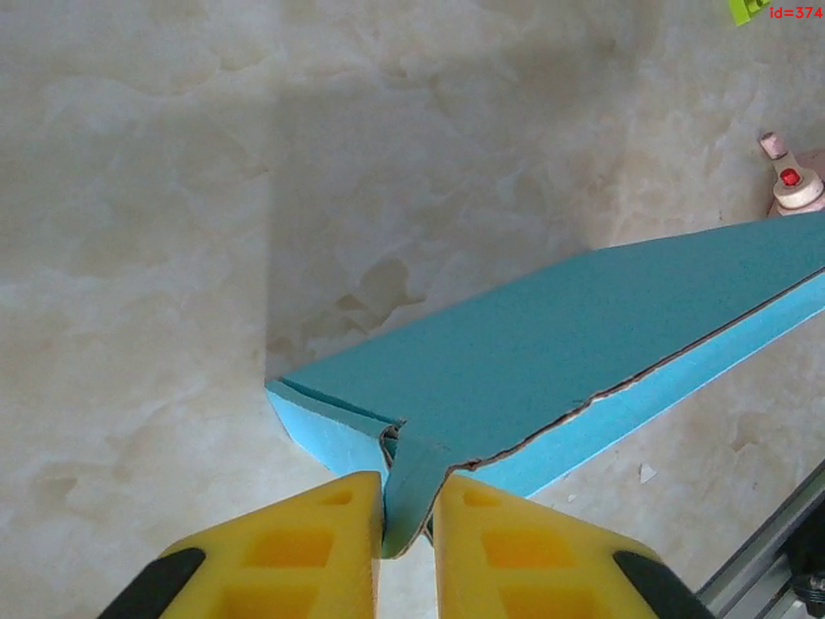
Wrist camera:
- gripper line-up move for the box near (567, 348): 1.7 inches to the right, 0.1 inches up
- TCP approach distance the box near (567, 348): 2.1 inches
